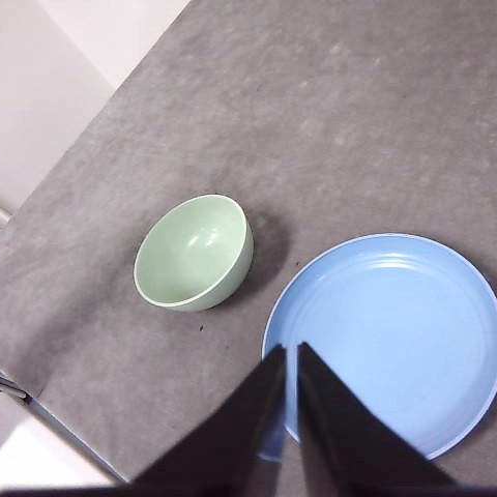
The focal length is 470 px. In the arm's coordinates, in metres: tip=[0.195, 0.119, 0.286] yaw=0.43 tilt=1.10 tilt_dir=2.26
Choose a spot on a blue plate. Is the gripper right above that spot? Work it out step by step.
Blue plate: pixel (400, 315)
Going straight down, the gripper lands: below the image
Error right in the image ≈ -0.020 m
Error up in the image ≈ 0.153 m
Image right, in the arm's axes = (cos(yaw), sin(yaw)) = (cos(0.43), sin(0.43)) = (0.909, 0.417)
Image up, in the arm's axes = (-sin(yaw), cos(yaw)) = (-0.417, 0.909)
Move = error right × image right + error up × image up = -0.020 × (0.909, 0.417) + 0.153 × (-0.417, 0.909) = (-0.082, 0.131) m
New position = tip + move = (0.195, 0.119) + (-0.082, 0.131) = (0.113, 0.250) m
Distance to move = √((-0.082)² + 0.131²) = 0.155 m
Lined up (within 0.02 m)? 0.155 ≥ 0.02, so no
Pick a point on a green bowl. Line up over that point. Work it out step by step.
Green bowl: pixel (193, 261)
Going straight down, the gripper lands: below the image
Error right in the image ≈ -0.243 m
Error up in the image ≈ 0.270 m
Image right, in the arm's axes = (cos(yaw), sin(yaw)) = (cos(0.43), sin(0.43)) = (0.909, 0.417)
Image up, in the arm's axes = (-sin(yaw), cos(yaw)) = (-0.417, 0.909)
Move = error right × image right + error up × image up = -0.243 × (0.909, 0.417) + 0.270 × (-0.417, 0.909) = (-0.333, 0.144) m
New position = tip + move = (0.195, 0.119) + (-0.333, 0.144) = (-0.138, 0.263) m
Distance to move = √((-0.333)² + 0.144²) = 0.363 m
Lined up before moving (within 0.02 m)? 0.363 ≥ 0.02, so no
